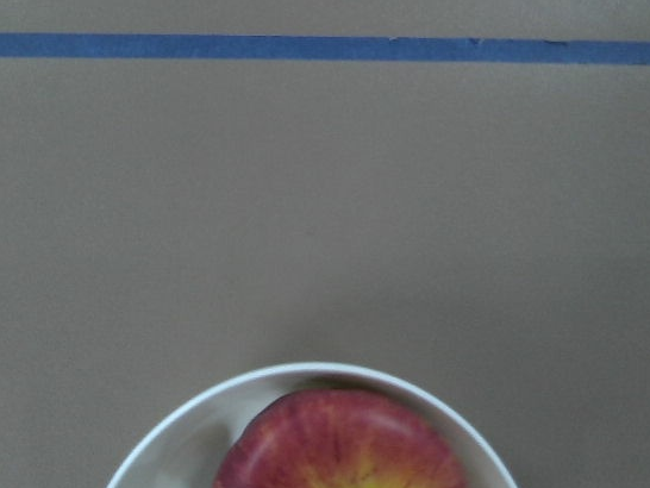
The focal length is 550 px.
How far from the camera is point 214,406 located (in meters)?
0.164

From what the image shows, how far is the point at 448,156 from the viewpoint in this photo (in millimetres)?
211

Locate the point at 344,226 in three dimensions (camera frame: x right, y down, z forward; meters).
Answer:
(0.007, -0.006, 0.205)

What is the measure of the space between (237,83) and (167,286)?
0.081 meters

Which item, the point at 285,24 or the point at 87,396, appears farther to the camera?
the point at 285,24

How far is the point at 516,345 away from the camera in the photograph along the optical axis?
20.1 centimetres

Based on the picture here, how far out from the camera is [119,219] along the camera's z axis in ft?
0.656

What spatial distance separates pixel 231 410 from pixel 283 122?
106 mm

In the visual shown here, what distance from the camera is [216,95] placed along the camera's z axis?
8.24 inches

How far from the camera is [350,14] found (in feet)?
0.715

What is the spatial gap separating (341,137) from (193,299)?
8.1cm

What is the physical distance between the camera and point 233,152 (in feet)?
0.677

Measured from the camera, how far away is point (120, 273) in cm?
19.7

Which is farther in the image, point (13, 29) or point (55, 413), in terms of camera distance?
point (13, 29)

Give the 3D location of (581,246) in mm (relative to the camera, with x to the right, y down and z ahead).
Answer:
(95, 1, 209)

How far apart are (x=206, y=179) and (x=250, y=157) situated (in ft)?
0.060

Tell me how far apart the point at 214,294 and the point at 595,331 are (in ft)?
0.456

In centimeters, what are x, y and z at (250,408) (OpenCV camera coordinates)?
(-2.4, 5.2, 17.3)

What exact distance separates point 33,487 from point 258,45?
0.179 m

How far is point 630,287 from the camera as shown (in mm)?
207
